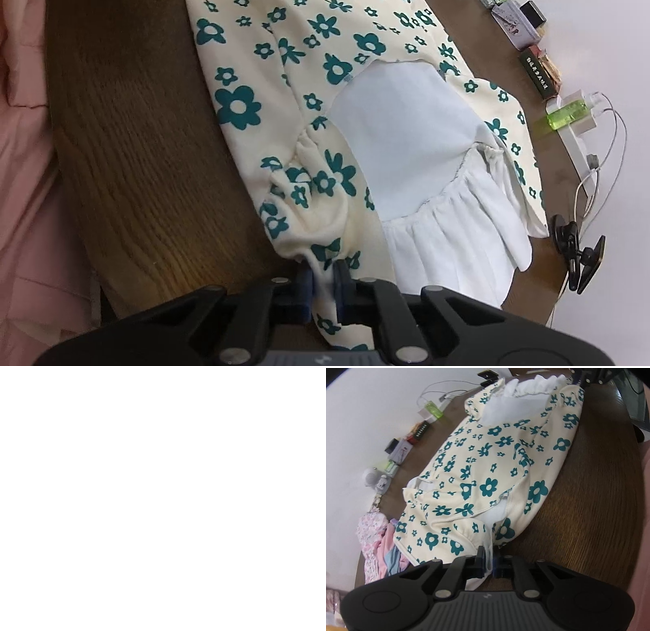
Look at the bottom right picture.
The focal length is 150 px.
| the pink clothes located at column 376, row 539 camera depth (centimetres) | 28 |
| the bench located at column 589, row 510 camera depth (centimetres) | 14 |
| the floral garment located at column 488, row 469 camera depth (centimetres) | 24 |
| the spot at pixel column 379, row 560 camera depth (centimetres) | 25 |
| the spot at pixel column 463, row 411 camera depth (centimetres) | 42 |
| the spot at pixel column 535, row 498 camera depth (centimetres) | 18 |
